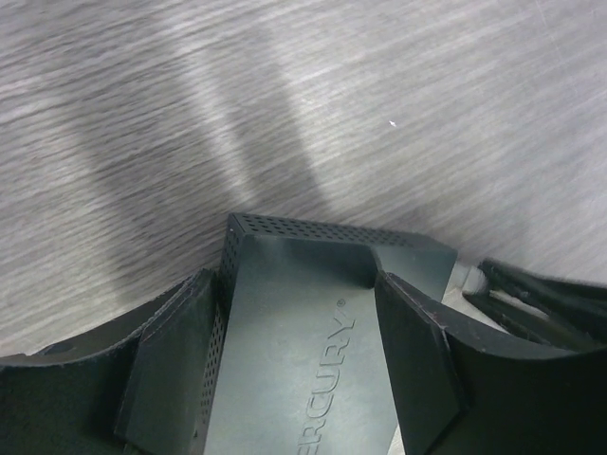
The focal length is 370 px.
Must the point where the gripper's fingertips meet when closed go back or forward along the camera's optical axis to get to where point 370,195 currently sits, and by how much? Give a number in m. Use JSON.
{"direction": "forward", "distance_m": 0.019}

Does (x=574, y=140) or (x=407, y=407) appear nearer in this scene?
(x=407, y=407)

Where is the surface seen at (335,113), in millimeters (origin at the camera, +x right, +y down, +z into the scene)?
(12, -47, 149)

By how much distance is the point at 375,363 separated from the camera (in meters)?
0.17

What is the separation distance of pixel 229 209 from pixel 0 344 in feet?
0.31

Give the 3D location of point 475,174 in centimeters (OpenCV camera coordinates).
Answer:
(8.6, -2.8, 18.7)

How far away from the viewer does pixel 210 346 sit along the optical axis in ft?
0.45

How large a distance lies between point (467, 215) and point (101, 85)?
0.566 ft

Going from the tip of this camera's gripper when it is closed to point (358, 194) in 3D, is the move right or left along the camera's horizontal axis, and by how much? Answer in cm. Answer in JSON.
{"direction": "right", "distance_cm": 2.7}

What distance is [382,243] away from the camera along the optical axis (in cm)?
15.3

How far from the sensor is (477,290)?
19.2cm

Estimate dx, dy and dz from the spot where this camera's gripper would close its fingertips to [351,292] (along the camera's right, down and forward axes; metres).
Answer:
(0.022, 0.007, 0.000)

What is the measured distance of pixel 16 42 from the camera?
0.11 meters

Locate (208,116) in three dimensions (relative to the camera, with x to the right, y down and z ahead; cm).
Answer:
(-3.4, -4.0, 13.2)

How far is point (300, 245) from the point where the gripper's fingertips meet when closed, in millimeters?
20

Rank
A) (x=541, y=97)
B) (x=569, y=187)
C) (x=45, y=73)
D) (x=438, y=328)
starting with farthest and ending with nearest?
(x=569, y=187), (x=541, y=97), (x=45, y=73), (x=438, y=328)

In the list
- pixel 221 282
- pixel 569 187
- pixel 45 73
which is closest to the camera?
pixel 45 73

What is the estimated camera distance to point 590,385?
0.140 feet

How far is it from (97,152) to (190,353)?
73 millimetres

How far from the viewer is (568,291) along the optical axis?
0.578 feet

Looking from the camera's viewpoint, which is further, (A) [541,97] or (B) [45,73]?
(A) [541,97]

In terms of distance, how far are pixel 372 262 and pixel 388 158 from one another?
0.05 m

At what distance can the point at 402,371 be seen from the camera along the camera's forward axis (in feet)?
0.35

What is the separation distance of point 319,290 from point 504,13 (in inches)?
5.70

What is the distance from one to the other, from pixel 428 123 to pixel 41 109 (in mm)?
147

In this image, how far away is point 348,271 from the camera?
0.15 metres

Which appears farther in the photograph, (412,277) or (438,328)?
(412,277)
